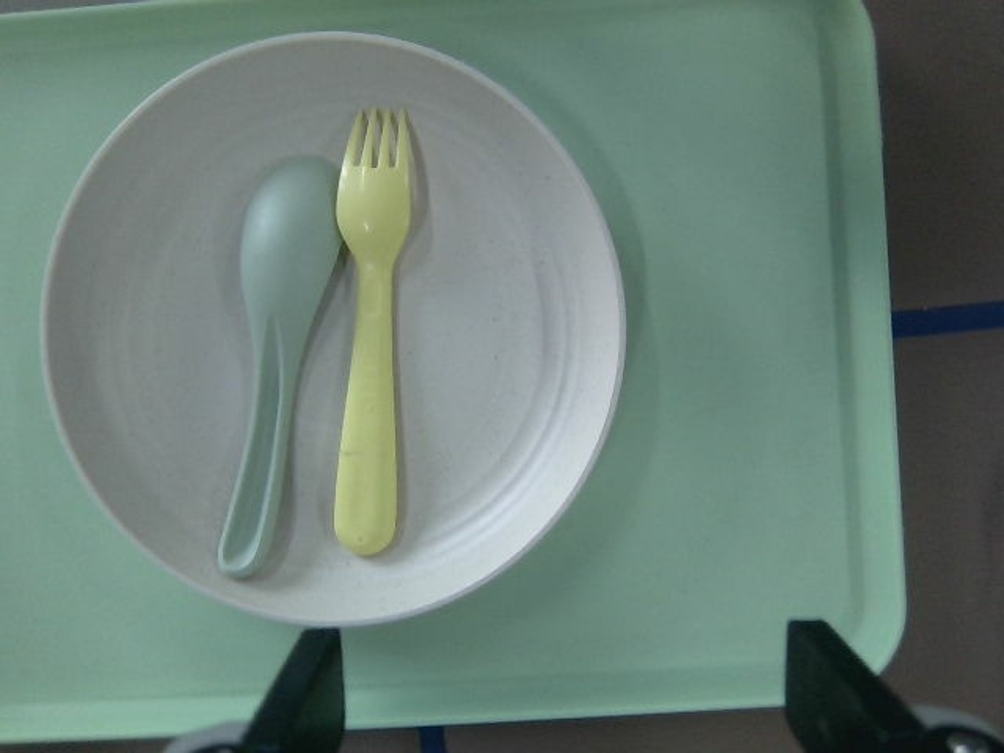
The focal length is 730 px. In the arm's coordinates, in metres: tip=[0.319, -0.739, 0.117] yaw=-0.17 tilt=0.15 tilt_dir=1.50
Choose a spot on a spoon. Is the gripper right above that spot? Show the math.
Spoon: at (291, 242)
Going straight down, the gripper lands at: (545, 546)
Error right in the picture ≈ -0.086 m
Error up in the picture ≈ 0.111 m
Picture right, in the arm's axes = (cos(yaw), sin(yaw)) = (cos(-0.17), sin(-0.17)) = (0.986, -0.169)
Picture up, in the arm's axes = (-sin(yaw), cos(yaw)) = (0.169, 0.986)
Move = error right × picture right + error up × picture up = -0.086 × (0.986, -0.169) + 0.111 × (0.169, 0.986) = (-0.066, 0.124) m
Goal = tip + move = (0.319, -0.739) + (-0.066, 0.124) = (0.253, -0.615) m
Length of the move = √((-0.066)² + 0.124²) = 0.140 m
Lined up (within 0.02 m)? 0.140 ≥ 0.02, so no
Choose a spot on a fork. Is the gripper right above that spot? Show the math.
Fork: at (374, 184)
Going straight down, the gripper lands at: (545, 546)
Error right in the picture ≈ -0.057 m
Error up in the picture ≈ 0.131 m
Picture right, in the arm's axes = (cos(yaw), sin(yaw)) = (cos(-0.17), sin(-0.17)) = (0.986, -0.169)
Picture up, in the arm's axes = (-sin(yaw), cos(yaw)) = (0.169, 0.986)
Move = error right × picture right + error up × picture up = -0.057 × (0.986, -0.169) + 0.131 × (0.169, 0.986) = (-0.034, 0.139) m
Goal = tip + move = (0.319, -0.739) + (-0.034, 0.139) = (0.285, -0.600) m
Length of the move = √((-0.034)² + 0.139²) = 0.143 m
Lined up (within 0.02 m)? 0.143 ≥ 0.02, so no
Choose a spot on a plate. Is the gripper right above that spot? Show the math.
Plate: at (510, 294)
Going straight down, the gripper lands at: (545, 546)
Error right in the picture ≈ -0.010 m
Error up in the picture ≈ 0.095 m
Picture right, in the arm's axes = (cos(yaw), sin(yaw)) = (cos(-0.17), sin(-0.17)) = (0.986, -0.169)
Picture up, in the arm's axes = (-sin(yaw), cos(yaw)) = (0.169, 0.986)
Move = error right × picture right + error up × picture up = -0.010 × (0.986, -0.169) + 0.095 × (0.169, 0.986) = (0.006, 0.095) m
Goal = tip + move = (0.319, -0.739) + (0.006, 0.095) = (0.325, -0.644) m
Length of the move = √(0.006² + 0.095²) = 0.095 m
Lined up (within 0.02 m)? 0.095 ≥ 0.02, so no
